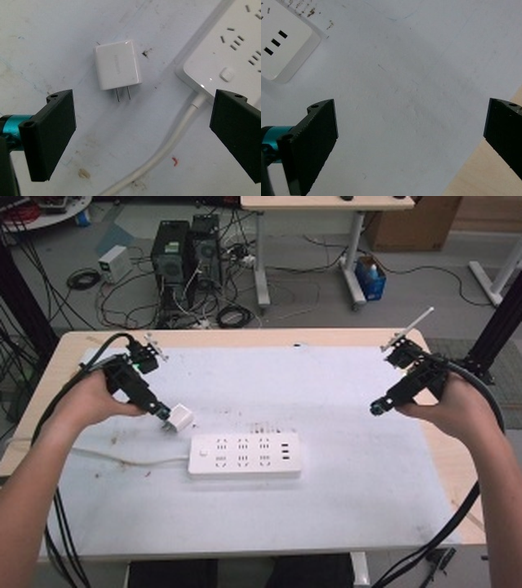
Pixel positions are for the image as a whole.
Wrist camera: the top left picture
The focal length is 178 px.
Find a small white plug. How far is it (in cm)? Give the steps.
Pixel: (117, 64)
Edges: (98, 75), (139, 68)
Size in the image = sqrt((139 - 98)^2 + (75 - 68)^2) = 42 px
Real size ≈ 4.4 cm
Depth = focal length * real size / size in the image = 178 * 4.4 / 42 = 18.6 cm
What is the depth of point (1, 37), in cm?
21.5
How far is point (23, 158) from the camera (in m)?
0.216
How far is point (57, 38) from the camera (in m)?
0.215
